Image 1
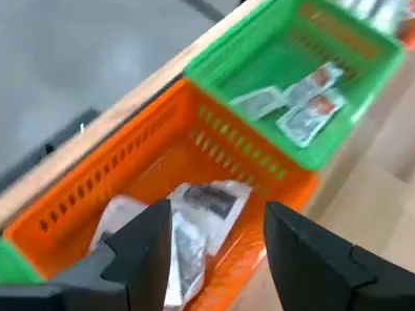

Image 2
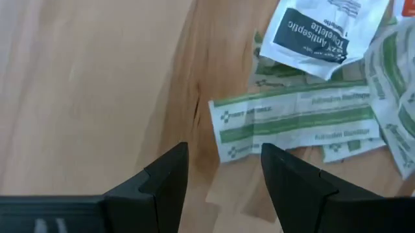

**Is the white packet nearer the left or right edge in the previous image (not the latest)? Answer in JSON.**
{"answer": "right"}

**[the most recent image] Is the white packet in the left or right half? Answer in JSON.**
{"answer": "right"}

